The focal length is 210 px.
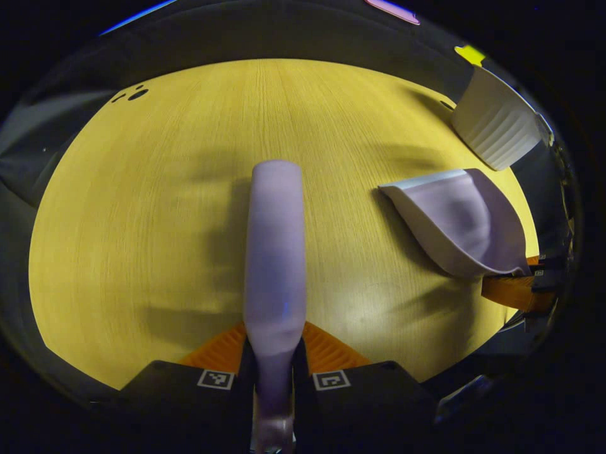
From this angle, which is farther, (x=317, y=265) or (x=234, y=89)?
(x=234, y=89)

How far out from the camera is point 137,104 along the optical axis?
0.228m

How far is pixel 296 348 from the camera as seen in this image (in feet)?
0.324

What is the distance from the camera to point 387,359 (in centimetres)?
14.2

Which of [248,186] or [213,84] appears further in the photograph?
[213,84]

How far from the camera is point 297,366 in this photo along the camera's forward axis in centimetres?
8.1

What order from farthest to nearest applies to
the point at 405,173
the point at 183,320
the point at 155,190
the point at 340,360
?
the point at 405,173
the point at 155,190
the point at 183,320
the point at 340,360

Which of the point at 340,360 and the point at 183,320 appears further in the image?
the point at 183,320

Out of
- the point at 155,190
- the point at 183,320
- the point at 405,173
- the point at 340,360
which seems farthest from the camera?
the point at 405,173

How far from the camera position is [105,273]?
0.128 metres

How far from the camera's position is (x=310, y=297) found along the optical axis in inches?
6.16

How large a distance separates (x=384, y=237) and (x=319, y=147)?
13.0 cm

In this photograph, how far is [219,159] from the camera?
0.193m

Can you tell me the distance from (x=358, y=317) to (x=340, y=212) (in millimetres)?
110

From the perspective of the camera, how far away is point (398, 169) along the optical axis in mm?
217

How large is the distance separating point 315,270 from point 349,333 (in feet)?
0.234

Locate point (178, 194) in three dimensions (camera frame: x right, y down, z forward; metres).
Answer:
(-0.124, -0.038, 0.172)

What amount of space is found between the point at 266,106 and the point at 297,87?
9.3 centimetres

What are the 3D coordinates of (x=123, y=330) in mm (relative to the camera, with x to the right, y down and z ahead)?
(-171, 119, 113)

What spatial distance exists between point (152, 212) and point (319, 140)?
20.6 centimetres

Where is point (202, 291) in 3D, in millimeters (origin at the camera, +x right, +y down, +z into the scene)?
(-82, 62, 145)

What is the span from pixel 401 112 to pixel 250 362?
42.3 cm

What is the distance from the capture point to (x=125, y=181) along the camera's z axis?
168 millimetres
